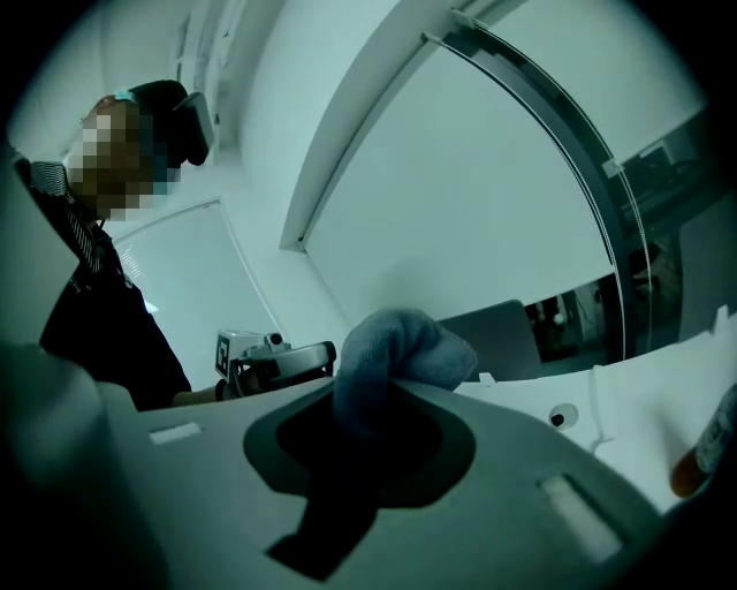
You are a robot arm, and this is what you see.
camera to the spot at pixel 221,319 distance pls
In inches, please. 32.4 in
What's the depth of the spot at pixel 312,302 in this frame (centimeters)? 109.6 cm
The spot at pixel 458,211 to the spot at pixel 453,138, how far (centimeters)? 20.9 cm
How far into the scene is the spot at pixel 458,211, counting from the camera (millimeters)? 449 mm
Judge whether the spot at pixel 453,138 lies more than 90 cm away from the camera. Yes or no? No
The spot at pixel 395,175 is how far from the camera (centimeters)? 52.2 cm
